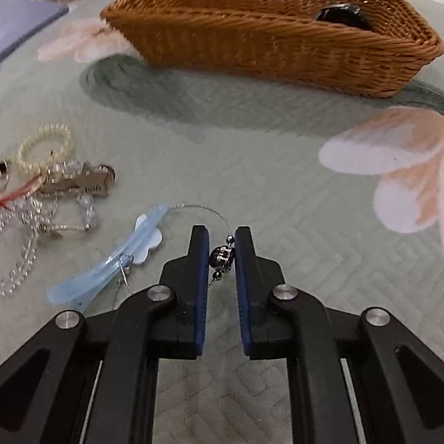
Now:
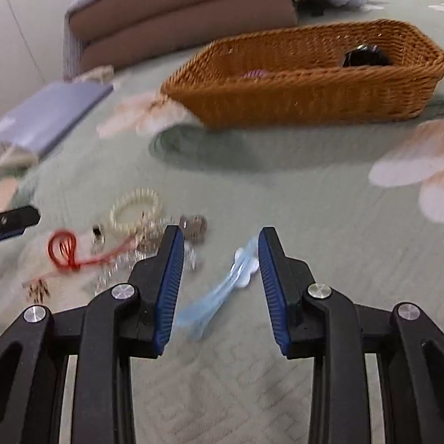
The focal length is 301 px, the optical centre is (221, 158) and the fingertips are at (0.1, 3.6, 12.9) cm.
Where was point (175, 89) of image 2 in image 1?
[118, 12]
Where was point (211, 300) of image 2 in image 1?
[101, 273]
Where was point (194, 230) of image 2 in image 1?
[97, 182]
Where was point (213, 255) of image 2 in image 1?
[114, 215]
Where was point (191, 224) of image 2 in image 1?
[95, 174]
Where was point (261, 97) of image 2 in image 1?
[211, 36]
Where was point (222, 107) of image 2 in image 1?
[165, 40]
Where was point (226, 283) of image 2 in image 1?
[119, 254]
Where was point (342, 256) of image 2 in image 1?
[268, 246]
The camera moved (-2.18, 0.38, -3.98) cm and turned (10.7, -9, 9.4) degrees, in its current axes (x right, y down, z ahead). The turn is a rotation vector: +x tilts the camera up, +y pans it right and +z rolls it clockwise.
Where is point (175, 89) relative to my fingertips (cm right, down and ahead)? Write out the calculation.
Same point in image 1: (118, 12)
Lens distortion: too large to triangulate
Estimated depth ≈ 29.0 cm
Right of the camera ≈ -4.6 cm
Down from the camera ≈ -6.9 cm
Offset = (right, down, depth) - fingertips = (-4.6, -6.9, 29.0) - (0.1, 3.6, 12.9) = (-4.7, -10.5, 16.1) cm
Between the fingers? no
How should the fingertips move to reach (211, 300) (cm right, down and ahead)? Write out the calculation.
Same point in image 1: (101, 273)
Lens distortion: large, but it has little effect on this depth
Corrected for the turn = (101, 273) rotated by (-10.7, 9, -9.4) degrees = (170, 352)
Disparity in y = 352 - 300 = 52 px
Pixels from centre = 352 - 158 = 194 px
Depth = (focal length × move down - pixels from centre × move ahead) / disparity = (301 × 0.38 - 194 × (-3.98)) / 52 = (114.38 - (-772.12)) / 52 = 886.5 / 52 = 17.0 cm
Right of the camera ≈ -0.6 cm
Down from the camera ≈ 8.7 cm
Offset = (right, down, depth) - fingertips = (-0.6, 8.7, 17.0) - (0.1, 3.6, 12.9) = (-0.7, 5.1, 4.1) cm
Between the fingers? no
